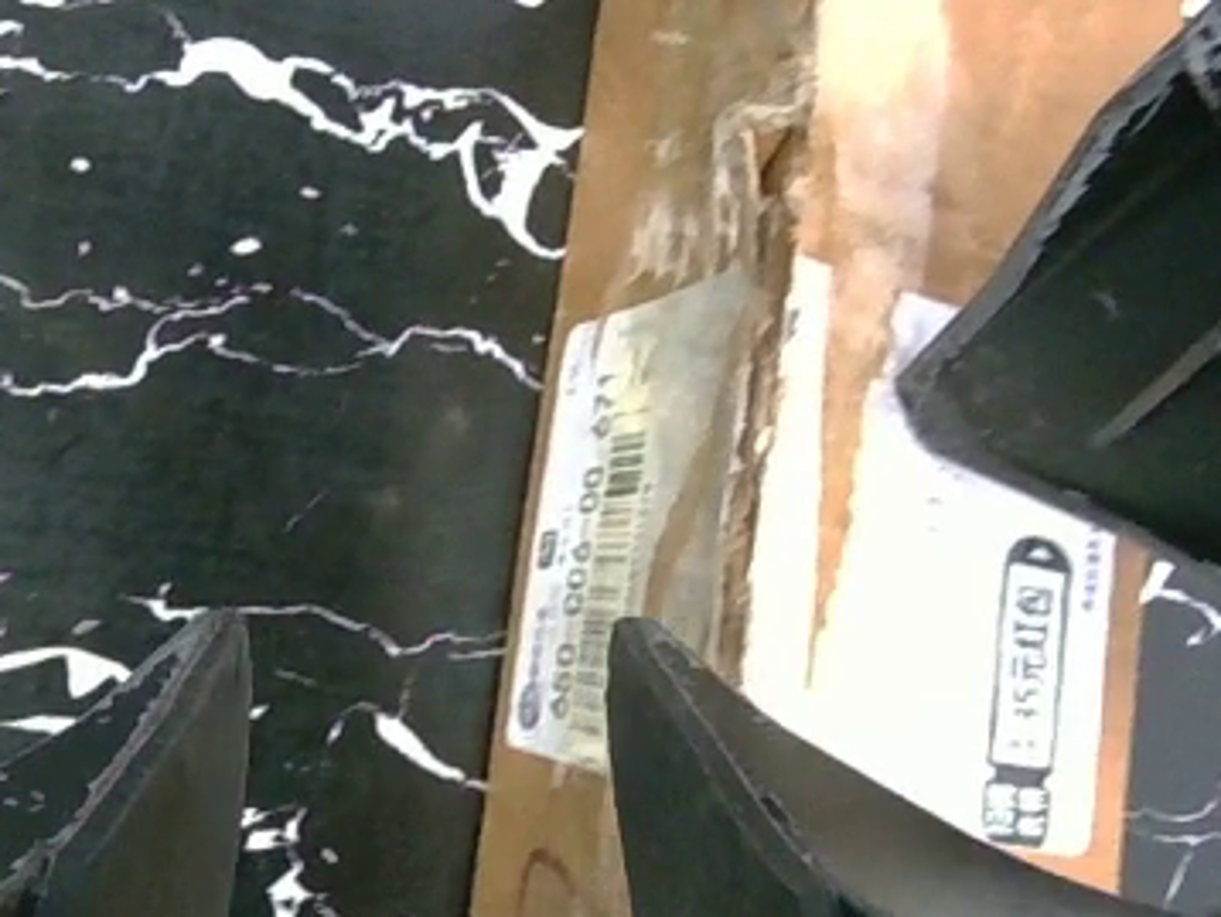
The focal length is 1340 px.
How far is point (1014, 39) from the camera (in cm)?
20.0
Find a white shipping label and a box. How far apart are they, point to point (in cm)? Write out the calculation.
White shipping label: at (946, 666), depth: about 18.8 cm
Box: at (871, 18), depth: about 19.0 cm
Difference across the image: about 9.3 cm
Depth difference = 19.0 - 18.8 = 0.2 cm
Total distance = sqrt(difference across the image^2 + depth difference^2) = sqrt(9.3^2 + 0.2^2) = 9.3 cm
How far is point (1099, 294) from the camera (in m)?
0.15
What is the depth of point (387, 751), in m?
0.23
